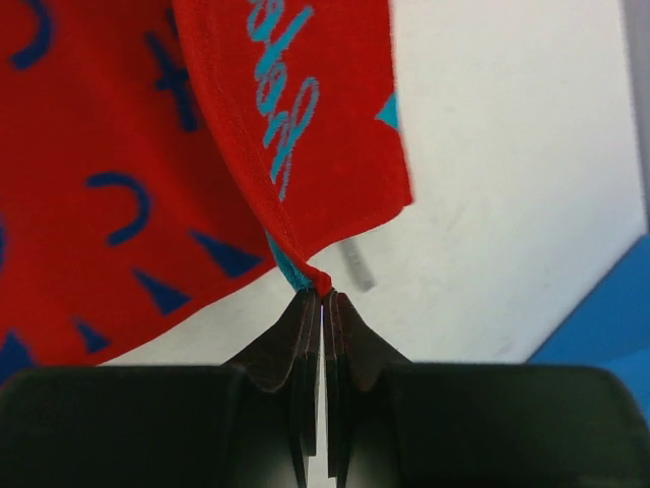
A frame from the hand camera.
**The surface at [640, 188]: more than 800 millimetres from the lens or not? Yes or no?**
No.

**How far off is the surface at [446, 167] from whoever took this picture? Roughly is fine. Say it as you would aloud.**
Three hundred nineteen millimetres.

**From this vantage point, how far off is the surface at [486, 52]? Roughly is fine. Say it as you would aloud.**
Three hundred eleven millimetres.

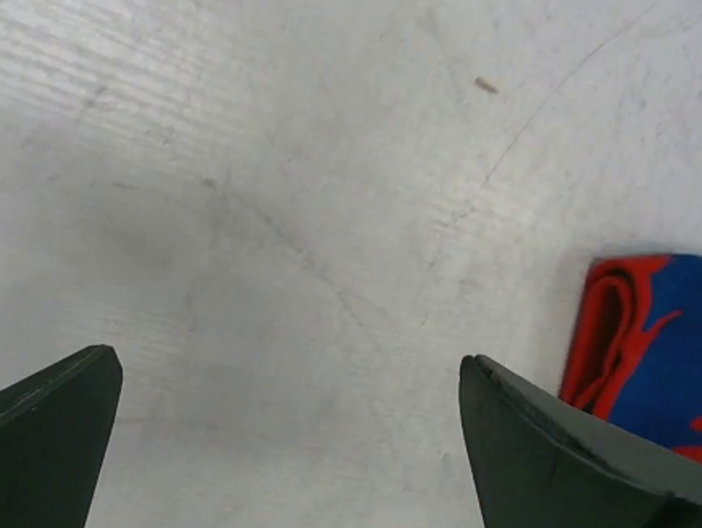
**The surface at [370, 165]: more than 360 millimetres from the lens or not? Yes or no?**
No.

**How far off is the surface at [368, 8] from whoever took this picture? Roughly is fine. Say it as you would aloud.**
Two hundred forty-one millimetres.

**From this vantage point, how far off is the surface at [649, 304]? Roughly is fine. Say it as you would aloud.**
Three hundred six millimetres.

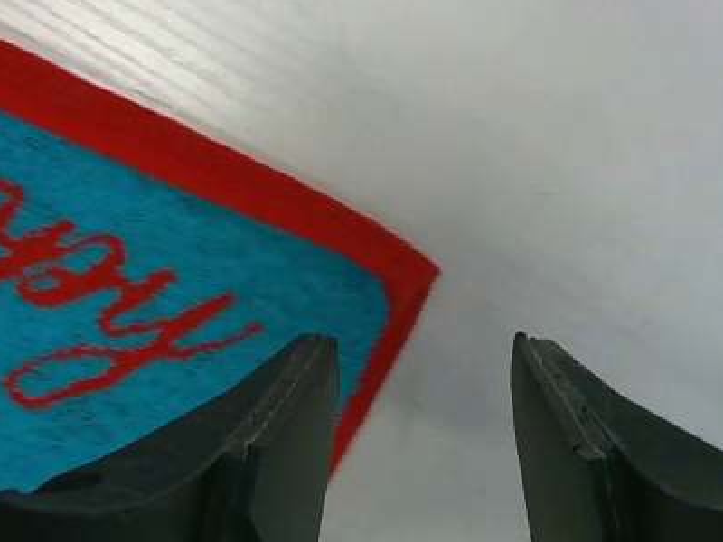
**The surface at [319, 317]: more than 100 millimetres from the lens or not? Yes or no?**
Yes.

**How far off is the surface at [367, 230] from whoever took this picture? Roughly is fine. Say it as you would aloud.**
One hundred ninety-five millimetres.

**From this vantage point, how far off is the surface at [431, 150]? Roughly is fine. Say it as you would aloud.**
One hundred ninety-four millimetres.

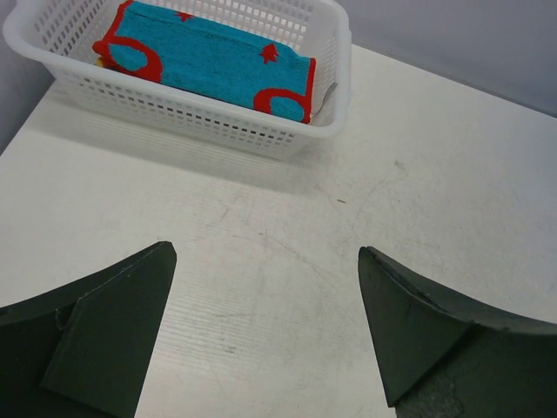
**The surface at [238, 338]: more than 800 millimetres from the lens or not? Yes or no?**
No.

**How far off is the surface at [275, 93] from whoever took this picture? Roughly is fine. Say it as you would aloud.**
Four hundred twenty millimetres.

**From this vantage point, how far off is the surface at [132, 175]? Roughly is fine. Say it as you would aloud.**
Three hundred ninety-two millimetres.

